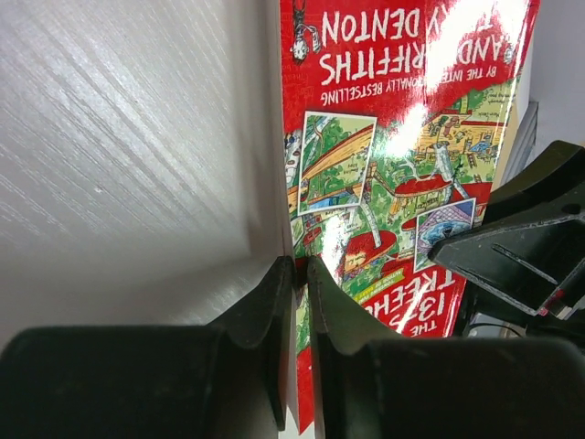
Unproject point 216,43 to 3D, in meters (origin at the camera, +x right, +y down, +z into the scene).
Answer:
(-0.025, -0.054, 0.109)

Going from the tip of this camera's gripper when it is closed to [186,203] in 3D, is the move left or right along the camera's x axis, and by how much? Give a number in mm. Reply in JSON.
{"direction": "left", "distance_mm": 36}

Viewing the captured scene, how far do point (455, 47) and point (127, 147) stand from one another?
13.4 centimetres

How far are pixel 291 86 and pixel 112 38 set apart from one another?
0.176 feet

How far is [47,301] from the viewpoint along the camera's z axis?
0.292ft

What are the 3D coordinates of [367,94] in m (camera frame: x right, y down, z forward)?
(0.027, -0.048, 0.136)

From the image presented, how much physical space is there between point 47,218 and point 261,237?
0.246 feet

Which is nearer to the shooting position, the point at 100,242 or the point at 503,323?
the point at 100,242

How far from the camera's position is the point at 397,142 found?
153 mm

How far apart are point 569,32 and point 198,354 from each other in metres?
0.60

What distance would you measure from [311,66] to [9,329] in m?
0.11

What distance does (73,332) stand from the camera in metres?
0.03

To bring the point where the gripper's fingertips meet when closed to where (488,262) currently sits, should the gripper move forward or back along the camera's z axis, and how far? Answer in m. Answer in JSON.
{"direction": "forward", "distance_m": 0.054}

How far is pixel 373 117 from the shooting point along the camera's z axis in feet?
0.46

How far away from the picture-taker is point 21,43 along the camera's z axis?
0.07 metres

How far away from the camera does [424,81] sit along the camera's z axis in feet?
0.48

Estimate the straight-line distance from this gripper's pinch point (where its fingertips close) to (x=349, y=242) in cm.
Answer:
2.7

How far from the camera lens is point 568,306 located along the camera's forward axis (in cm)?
21.0

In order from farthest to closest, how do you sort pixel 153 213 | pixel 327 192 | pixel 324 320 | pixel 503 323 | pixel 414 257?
pixel 503 323 → pixel 414 257 → pixel 327 192 → pixel 153 213 → pixel 324 320

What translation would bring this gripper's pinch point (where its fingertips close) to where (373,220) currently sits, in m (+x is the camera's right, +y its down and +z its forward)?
(0.034, -0.019, 0.015)

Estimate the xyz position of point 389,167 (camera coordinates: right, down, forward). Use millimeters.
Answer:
(41, -23, 157)

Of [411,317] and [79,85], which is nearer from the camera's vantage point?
[79,85]

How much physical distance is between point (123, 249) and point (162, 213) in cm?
1.5

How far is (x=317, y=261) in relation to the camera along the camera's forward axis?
134mm

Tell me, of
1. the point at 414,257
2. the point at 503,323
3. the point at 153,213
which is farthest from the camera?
the point at 503,323

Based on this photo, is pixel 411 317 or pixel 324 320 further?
pixel 411 317

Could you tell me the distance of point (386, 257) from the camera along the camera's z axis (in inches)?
7.02
